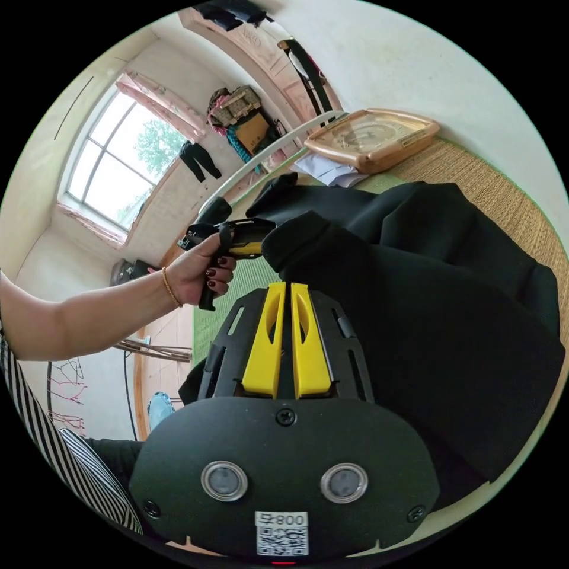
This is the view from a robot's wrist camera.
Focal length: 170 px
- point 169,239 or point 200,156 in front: Point 200,156
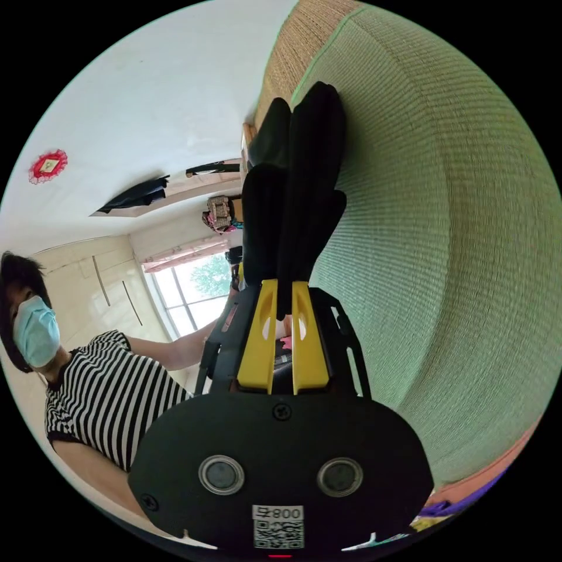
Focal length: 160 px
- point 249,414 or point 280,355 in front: Point 249,414
